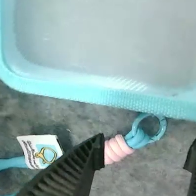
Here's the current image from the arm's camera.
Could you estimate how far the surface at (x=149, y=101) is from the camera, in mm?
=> 111 mm.
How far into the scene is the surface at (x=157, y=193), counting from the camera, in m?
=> Roughly 0.157 m.
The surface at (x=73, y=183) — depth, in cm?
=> It's 9.1 cm away.
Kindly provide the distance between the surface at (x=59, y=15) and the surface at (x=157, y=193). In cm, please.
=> Around 13.8 cm.
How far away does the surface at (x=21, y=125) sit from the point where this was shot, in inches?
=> 6.5 in.
